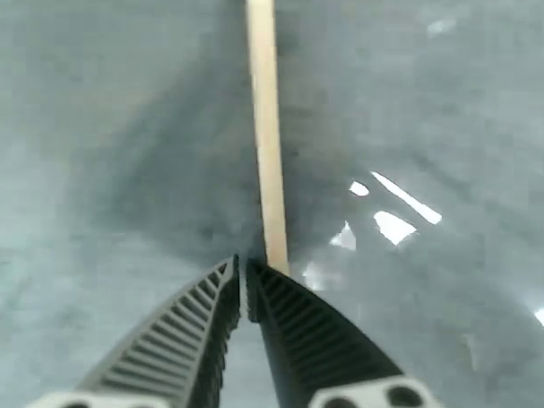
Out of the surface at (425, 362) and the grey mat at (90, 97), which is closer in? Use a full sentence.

The surface at (425, 362) and the grey mat at (90, 97) differ in depth, and the closer of them is the grey mat at (90, 97).

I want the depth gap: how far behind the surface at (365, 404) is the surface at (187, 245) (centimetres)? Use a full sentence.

The difference in camera distance, the surface at (187, 245) minus the surface at (365, 404), is 5.5 cm.

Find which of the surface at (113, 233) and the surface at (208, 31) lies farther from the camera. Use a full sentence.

Of the surface at (113, 233) and the surface at (208, 31), the more remote from the camera is the surface at (113, 233).

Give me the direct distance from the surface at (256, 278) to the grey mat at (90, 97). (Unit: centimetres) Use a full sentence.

In the real scene, the surface at (256, 278) and the grey mat at (90, 97) are separated by 6.7 cm, point to point.

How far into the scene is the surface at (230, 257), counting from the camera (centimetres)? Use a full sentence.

The camera is separated from the surface at (230, 257) by 12.7 cm.

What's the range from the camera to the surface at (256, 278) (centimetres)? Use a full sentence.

The z-distance from the camera to the surface at (256, 278) is 11.8 cm.

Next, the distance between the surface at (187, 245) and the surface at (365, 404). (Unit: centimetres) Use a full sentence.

Measured in 3D, the distance from the surface at (187, 245) to the surface at (365, 404) is 7.3 cm.

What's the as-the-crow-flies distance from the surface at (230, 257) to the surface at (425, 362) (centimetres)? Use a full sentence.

From the surface at (230, 257) to the surface at (425, 362) it is 8.0 cm.

